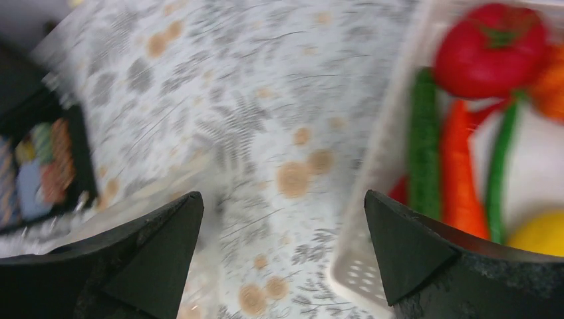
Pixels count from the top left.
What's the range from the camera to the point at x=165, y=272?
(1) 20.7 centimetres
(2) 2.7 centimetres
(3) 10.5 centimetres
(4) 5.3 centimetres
3
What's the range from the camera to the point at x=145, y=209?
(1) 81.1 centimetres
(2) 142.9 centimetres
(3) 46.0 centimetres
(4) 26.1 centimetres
3
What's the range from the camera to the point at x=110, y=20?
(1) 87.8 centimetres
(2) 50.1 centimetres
2
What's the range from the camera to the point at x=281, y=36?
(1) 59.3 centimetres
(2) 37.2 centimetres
2
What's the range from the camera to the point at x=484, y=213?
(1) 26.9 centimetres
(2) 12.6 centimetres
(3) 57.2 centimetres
1
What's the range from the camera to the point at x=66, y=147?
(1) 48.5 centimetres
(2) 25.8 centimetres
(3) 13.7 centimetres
1
